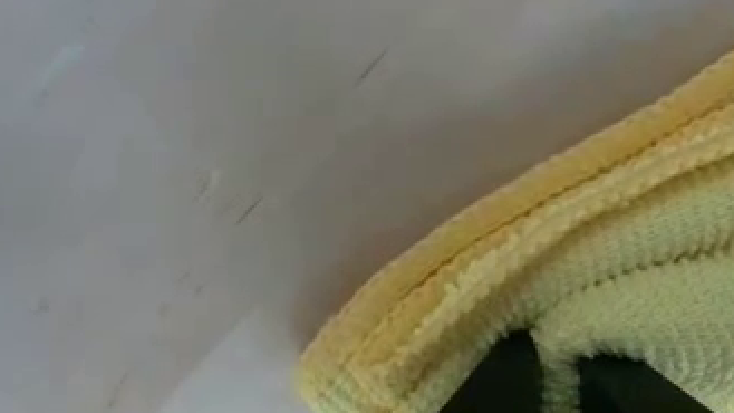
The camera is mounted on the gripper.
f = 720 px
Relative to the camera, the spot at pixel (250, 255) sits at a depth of 10.5 cm.
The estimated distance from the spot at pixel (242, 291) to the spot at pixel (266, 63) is 3.5 cm.
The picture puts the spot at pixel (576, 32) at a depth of 9.2 cm.
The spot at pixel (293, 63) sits 9.0 cm from the camera.
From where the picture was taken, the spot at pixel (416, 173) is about 10.0 cm away.
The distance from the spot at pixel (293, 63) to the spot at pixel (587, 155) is 4.1 cm.
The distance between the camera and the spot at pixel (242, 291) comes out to 10.8 cm.
